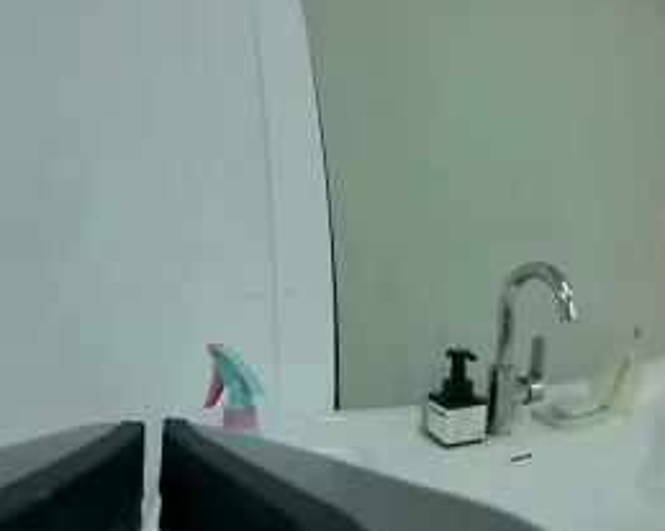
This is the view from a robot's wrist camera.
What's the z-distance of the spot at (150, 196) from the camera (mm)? Maybe 619 mm.
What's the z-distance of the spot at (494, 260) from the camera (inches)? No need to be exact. 35 in.
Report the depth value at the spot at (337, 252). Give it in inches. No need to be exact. The depth is 32 in.
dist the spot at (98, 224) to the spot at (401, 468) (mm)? It's about 630 mm.
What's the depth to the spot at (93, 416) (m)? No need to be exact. It's roughly 0.57 m from the lens.
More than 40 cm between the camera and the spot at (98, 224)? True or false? True.
